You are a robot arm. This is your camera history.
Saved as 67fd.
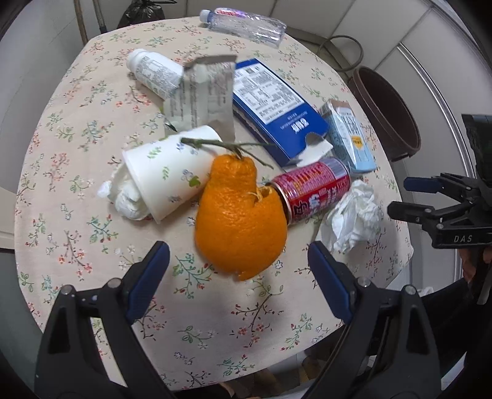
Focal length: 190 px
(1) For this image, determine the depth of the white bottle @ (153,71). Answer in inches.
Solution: ~6.9 inches
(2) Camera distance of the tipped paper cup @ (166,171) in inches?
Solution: ~5.2 inches
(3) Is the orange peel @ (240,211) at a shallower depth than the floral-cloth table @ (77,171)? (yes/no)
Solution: yes
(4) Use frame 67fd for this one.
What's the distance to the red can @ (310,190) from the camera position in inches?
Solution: ~6.4 inches
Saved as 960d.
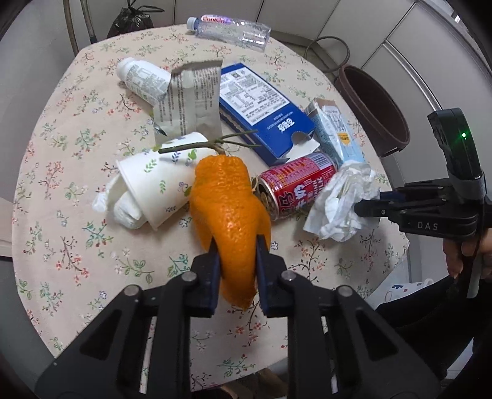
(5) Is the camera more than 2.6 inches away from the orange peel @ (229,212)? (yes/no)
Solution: yes
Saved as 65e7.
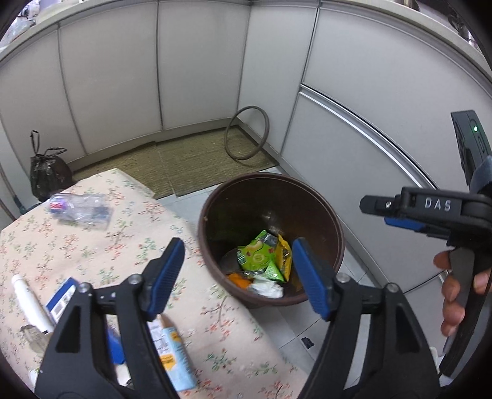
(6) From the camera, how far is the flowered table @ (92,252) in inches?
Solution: ~9.8 inches
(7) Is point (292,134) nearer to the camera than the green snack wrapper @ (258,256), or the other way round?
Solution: the green snack wrapper @ (258,256)
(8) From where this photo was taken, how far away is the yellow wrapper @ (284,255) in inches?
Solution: ~17.8 inches
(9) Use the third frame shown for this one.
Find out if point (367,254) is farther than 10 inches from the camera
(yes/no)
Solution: yes
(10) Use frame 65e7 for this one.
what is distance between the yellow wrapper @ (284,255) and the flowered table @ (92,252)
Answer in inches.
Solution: ~16.9 inches
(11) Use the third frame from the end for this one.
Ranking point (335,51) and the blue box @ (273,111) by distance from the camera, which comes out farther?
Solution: point (335,51)
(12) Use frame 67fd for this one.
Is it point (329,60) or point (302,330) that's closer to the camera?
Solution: point (302,330)
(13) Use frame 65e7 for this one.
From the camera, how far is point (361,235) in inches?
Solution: ~19.8 inches
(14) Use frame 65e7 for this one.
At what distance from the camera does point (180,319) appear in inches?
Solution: ~8.3 inches
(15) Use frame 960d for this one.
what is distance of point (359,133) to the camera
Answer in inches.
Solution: ~11.5 inches
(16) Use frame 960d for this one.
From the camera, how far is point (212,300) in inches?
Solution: ~2.7 inches
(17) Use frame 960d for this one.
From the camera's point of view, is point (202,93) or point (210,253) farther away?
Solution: point (202,93)
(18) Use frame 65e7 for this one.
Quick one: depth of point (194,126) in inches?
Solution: ~35.4 inches
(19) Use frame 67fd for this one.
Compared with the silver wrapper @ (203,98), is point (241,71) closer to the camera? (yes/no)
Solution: no
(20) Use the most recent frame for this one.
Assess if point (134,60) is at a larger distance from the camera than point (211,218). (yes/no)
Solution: yes
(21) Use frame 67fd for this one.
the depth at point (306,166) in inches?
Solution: ~7.2 inches
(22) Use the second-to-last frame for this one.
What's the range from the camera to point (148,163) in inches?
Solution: ~5.3 inches
